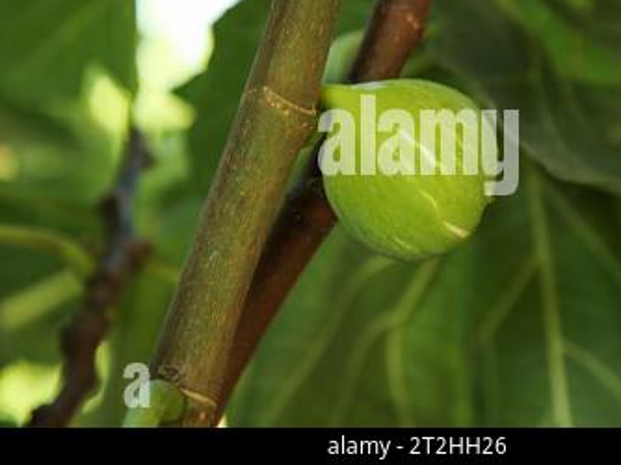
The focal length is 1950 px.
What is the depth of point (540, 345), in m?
0.609
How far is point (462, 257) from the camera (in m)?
0.641
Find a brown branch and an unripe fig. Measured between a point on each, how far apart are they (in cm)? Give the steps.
Brown branch: pixel (99, 292), depth ≈ 65.1 cm
Unripe fig: pixel (406, 166), depth ≈ 43.1 cm
Gap in the image plane ≈ 11.2 cm
Depth gap = 65.1 - 43.1 = 22.0 cm
Straight-line distance = √(gap in the image plane² + depth gap²) = √(11.2² + 22.0²) = 24.7 cm
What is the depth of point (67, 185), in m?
0.835
